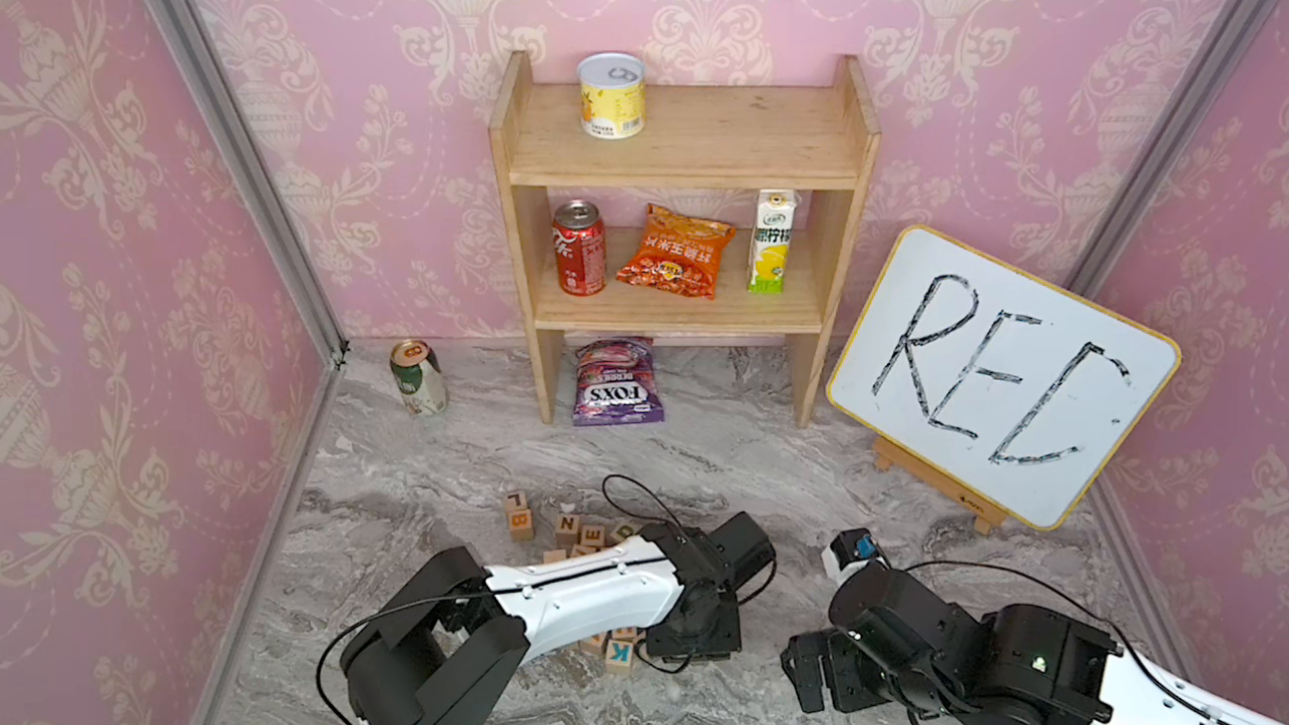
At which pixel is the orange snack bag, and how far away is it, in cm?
(680, 253), 98.6 cm
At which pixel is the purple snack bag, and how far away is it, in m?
(616, 382), 1.127 m
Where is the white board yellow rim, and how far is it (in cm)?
(997, 392), 93.7 cm
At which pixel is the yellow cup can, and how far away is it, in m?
(611, 84), 0.800 m
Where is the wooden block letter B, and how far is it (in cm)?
(515, 502), 100.3 cm
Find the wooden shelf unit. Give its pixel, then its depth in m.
(821, 140), 0.842 m
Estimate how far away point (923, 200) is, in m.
1.05
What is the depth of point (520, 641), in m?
0.48
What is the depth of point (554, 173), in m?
0.80
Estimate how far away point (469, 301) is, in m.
1.19
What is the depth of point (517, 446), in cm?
110.4
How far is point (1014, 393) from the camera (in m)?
0.92
